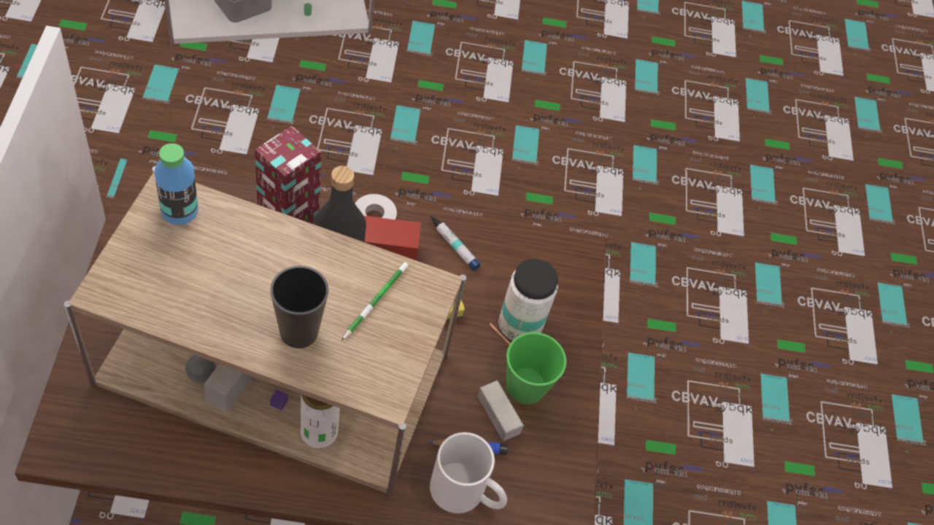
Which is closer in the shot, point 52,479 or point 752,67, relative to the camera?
point 52,479

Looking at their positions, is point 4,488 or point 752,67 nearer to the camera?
point 4,488

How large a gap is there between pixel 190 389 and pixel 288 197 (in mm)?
315

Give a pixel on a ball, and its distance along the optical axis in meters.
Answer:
(199, 369), 1.581 meters

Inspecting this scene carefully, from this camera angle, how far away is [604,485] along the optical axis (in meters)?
2.28

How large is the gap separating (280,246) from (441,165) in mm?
1210

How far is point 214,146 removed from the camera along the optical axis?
262.3 centimetres

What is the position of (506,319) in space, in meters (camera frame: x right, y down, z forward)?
(0.060, 0.088, 1.705)

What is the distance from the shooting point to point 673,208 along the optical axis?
2.70 meters

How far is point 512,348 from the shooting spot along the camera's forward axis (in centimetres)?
164.2

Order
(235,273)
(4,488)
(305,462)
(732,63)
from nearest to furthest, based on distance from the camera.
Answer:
(235,273) → (305,462) → (4,488) → (732,63)

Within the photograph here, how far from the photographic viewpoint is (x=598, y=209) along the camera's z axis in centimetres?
267.0

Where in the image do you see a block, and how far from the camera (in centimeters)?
(500, 410), 163.2 centimeters

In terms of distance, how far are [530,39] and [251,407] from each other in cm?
164.9

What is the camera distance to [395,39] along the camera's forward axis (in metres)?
2.89

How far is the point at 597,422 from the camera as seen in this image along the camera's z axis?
5.504 feet

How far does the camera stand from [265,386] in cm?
162.3

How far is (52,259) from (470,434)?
0.73 m

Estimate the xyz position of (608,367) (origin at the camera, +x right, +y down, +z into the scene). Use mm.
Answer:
(309, 231, 2431)
